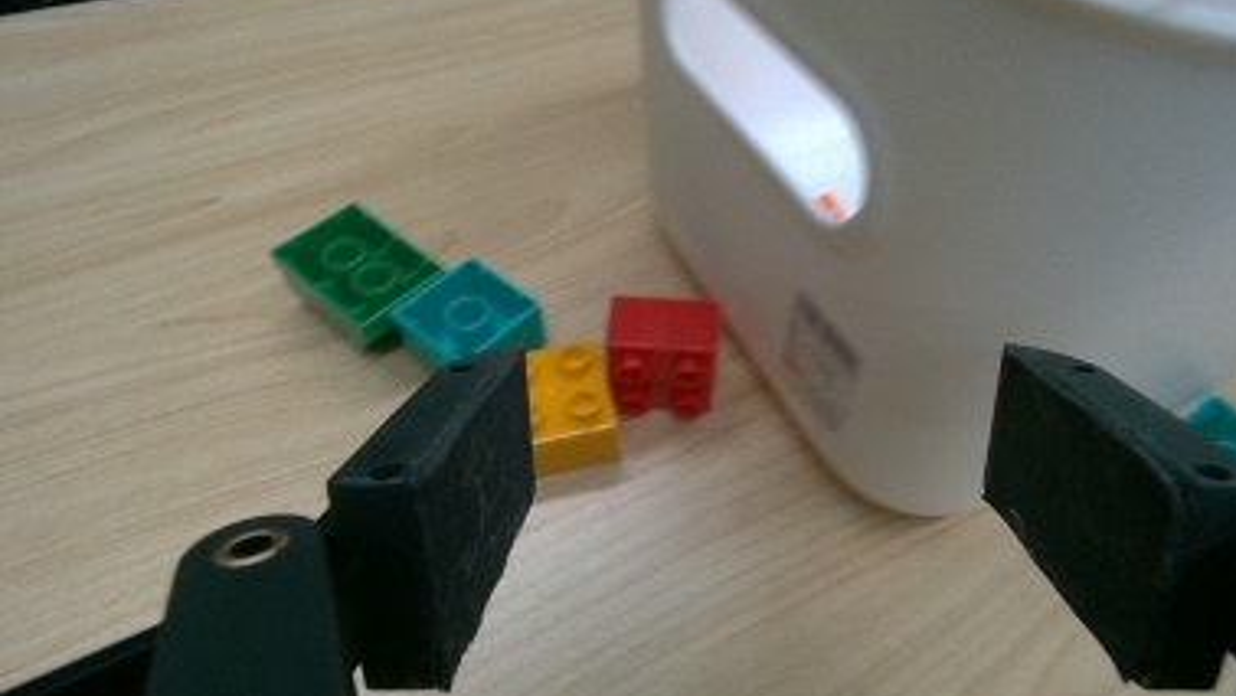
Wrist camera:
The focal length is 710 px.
the red brick located at x=662, y=354 aperture needed - 3.0 centimetres
the yellow brick located at x=573, y=406 distance from lens - 19.3 centimetres
